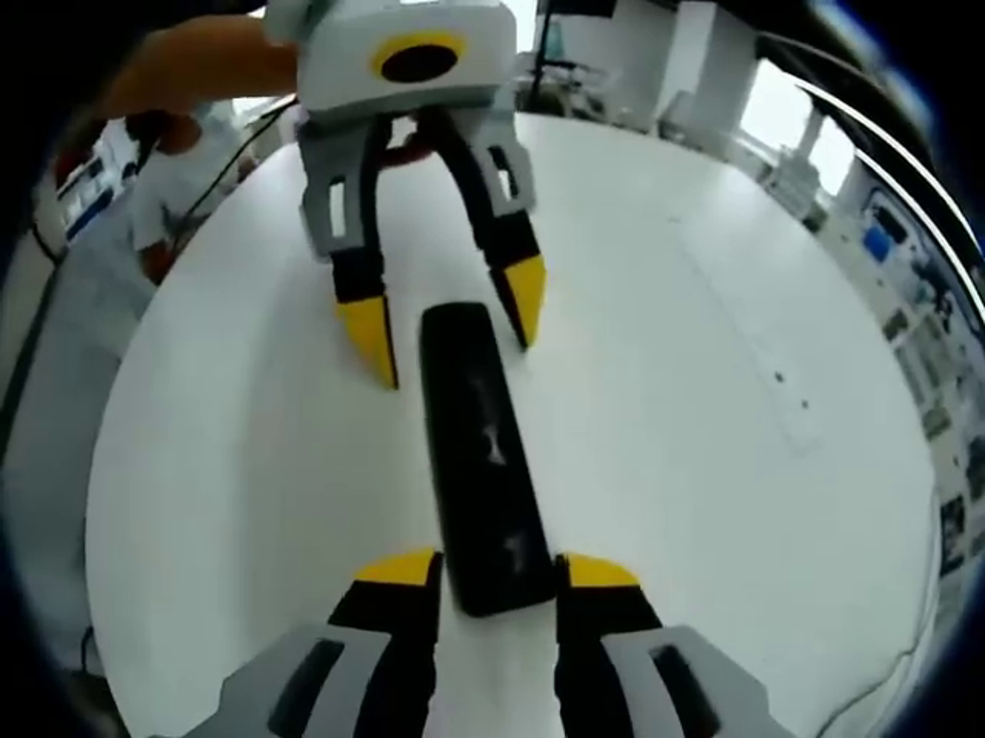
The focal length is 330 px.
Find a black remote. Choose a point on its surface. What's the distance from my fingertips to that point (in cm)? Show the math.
Where the fingertips would meet: pixel (521, 526), depth ≈ 12.8 cm
Black remote: pixel (500, 568), depth ≈ 10.8 cm
Forward = object depth - fingertip depth = 10.8 - 12.8 = -2.0 cm
Right of the fingertips ≈ -0.9 cm
Down from the fingertips ≈ 0.9 cm
Distance = √(forward² + right² + down²) = √((-2.0)² + (-0.9)² + 0.9²) = 2.4 cm
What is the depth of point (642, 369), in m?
0.175
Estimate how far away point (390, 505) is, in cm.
13.3
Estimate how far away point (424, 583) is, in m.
0.080
